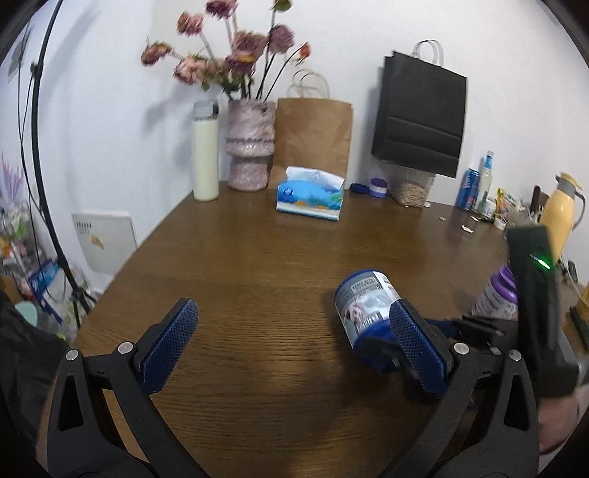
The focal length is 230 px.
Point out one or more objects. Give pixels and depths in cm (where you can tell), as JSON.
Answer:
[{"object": "yellow jug", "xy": [560, 217]}, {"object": "pink vase", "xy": [250, 151], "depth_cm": 51.5}, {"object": "cream flask", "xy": [205, 162], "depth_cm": 46.1}, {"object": "tissue box", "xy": [311, 197], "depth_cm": 44.7}, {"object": "jar", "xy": [363, 305], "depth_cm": 18.8}]

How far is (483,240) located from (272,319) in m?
0.62

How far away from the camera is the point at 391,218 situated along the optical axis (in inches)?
20.30

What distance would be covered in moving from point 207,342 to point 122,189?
76.4cm

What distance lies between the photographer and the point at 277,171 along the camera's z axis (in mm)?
602

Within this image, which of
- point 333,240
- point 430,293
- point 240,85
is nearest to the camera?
point 430,293

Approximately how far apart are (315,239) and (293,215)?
0.10m

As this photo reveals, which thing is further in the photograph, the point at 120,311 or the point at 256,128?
the point at 256,128

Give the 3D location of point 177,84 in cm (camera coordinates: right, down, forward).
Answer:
(-34.2, -44.5, 50.7)

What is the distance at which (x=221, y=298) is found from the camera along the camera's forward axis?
248 mm

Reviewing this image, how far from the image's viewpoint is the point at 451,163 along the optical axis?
19.94 inches

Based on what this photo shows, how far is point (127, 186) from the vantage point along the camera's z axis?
65.2 centimetres

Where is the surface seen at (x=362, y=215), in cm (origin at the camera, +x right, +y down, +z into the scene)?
(16.2, -4.1, 50.7)

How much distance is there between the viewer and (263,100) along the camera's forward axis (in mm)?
466

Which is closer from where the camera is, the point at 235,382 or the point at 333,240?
the point at 235,382

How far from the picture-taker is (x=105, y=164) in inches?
23.60

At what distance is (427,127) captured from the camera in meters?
0.48

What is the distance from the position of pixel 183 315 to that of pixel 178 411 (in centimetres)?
12.0
